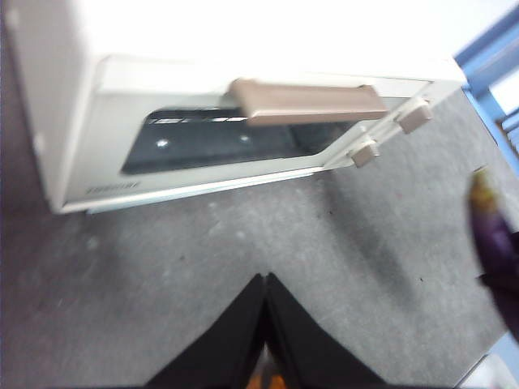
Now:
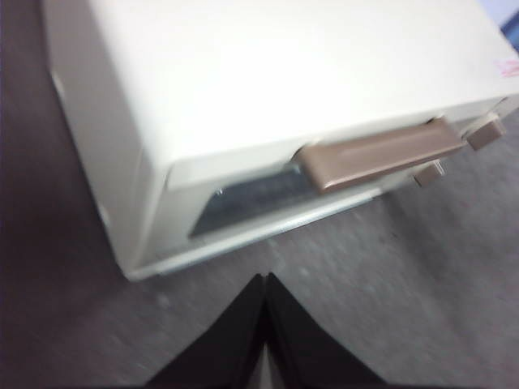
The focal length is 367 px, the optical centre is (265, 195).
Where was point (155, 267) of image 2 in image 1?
[83, 203]
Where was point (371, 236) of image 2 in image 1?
[309, 210]
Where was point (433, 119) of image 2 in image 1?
[363, 85]
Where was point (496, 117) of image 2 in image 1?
[425, 103]
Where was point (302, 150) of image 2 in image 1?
[235, 82]
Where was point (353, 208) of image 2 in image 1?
[294, 183]
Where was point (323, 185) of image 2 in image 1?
[251, 114]
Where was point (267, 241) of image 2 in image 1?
[207, 200]
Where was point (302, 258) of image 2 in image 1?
[239, 222]
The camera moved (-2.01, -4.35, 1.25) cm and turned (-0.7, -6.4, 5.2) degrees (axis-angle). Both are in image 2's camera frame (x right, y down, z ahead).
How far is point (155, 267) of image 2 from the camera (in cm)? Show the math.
Match in image 1: (83, 203)
Lens distortion: small
With the camera's turn undone = (83, 203) rotated by (0.7, 6.4, -5.2) degrees = (133, 212)
Disparity in y = 212 - 267 = -55 px
Pixels from centre = 212 - 195 = 17 px
Depth = (focal length · move down - pixels from centre · move ahead) / disparity = (367 · (-4.35) - 17 · 1.25) / (-55) = (-1596.45 - 21.25) / (-55) = -1617.7 / (-55) = 29.4 cm
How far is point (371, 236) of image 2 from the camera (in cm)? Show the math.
Match in image 1: (309, 210)
Lens distortion: small
With the camera's turn undone = (309, 210) rotated by (0.7, 6.4, -5.2) degrees = (352, 200)
Disparity in y = 200 - 236 = -36 px
Pixels from centre = 200 - 195 = 5 px
Depth = (focal length · move down - pixels from centre · move ahead) / disparity = (367 · (-4.35) - 5 · 1.25) / (-36) = (-1596.45 - 6.25) / (-36) = -1602.7 / (-36) = 44.5 cm
